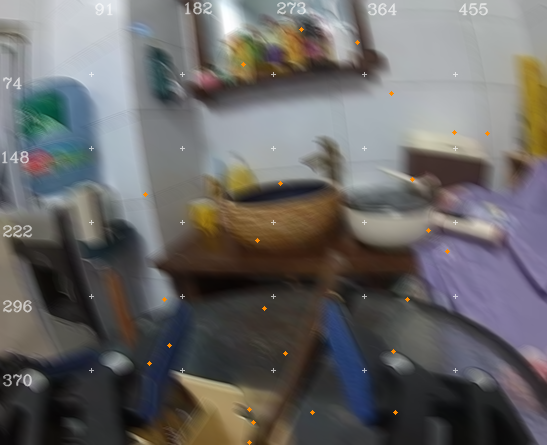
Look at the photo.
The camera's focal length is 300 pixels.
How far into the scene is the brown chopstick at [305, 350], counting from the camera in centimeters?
14.6 centimetres.
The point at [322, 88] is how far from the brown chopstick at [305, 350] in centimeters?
110.0 centimetres.
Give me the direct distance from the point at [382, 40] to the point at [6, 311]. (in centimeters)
174.5 centimetres.
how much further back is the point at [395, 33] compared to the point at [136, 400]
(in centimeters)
85.3 centimetres.
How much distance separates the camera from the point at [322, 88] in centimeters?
106.7 centimetres.
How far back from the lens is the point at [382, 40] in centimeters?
94.2 centimetres.
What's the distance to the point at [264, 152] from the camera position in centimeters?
120.3 centimetres.
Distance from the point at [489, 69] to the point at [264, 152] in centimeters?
101.3 centimetres.
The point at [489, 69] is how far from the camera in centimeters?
84.1 centimetres.
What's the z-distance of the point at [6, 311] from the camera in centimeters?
74.1 centimetres.
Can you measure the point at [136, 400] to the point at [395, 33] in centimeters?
125.6 centimetres.
